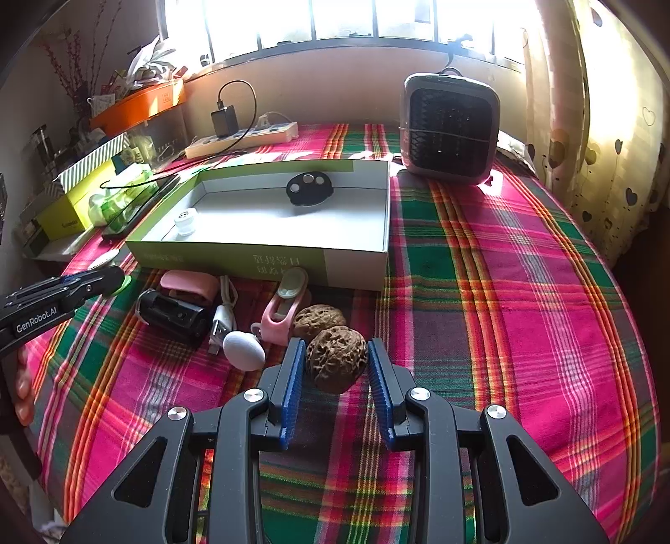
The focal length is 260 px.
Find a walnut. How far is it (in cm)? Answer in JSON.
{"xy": [336, 361], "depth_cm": 10.2}
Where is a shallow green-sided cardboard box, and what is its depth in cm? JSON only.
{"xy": [250, 231], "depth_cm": 23.3}
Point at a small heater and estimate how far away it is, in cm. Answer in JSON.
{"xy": [450, 116], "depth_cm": 21.5}
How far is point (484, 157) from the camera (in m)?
0.229
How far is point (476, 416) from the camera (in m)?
0.067
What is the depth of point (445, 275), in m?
0.179
